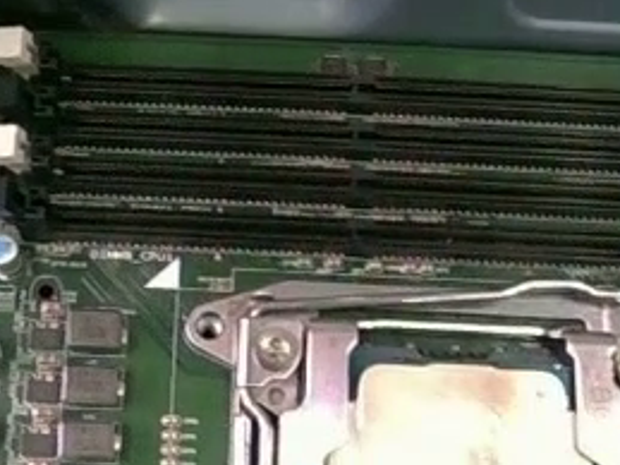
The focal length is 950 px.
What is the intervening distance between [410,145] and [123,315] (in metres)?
0.07

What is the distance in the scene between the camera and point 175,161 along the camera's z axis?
18.9 cm

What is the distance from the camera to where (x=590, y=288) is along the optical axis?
0.19m

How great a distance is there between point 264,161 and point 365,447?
0.194 feet

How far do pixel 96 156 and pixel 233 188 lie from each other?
0.03 meters

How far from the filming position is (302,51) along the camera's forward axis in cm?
20.2

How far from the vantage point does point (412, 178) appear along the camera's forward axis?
0.19m

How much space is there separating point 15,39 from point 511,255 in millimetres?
104

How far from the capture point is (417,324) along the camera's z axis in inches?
7.18

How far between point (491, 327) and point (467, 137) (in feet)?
0.13

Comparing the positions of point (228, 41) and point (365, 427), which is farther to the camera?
point (228, 41)

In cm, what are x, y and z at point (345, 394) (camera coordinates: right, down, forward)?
(0.6, 3.0, 17.5)

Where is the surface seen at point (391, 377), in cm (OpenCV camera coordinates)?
(1.5, 2.7, 17.7)

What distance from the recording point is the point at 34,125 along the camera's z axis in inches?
6.98

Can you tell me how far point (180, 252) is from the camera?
187mm

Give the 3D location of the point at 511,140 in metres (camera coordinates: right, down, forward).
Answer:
(0.040, -0.018, 0.199)

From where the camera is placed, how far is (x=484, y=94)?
7.97 inches

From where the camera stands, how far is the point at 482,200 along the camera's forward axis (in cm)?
19.5

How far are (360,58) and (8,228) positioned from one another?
0.08 metres

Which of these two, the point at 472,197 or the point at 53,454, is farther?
the point at 472,197
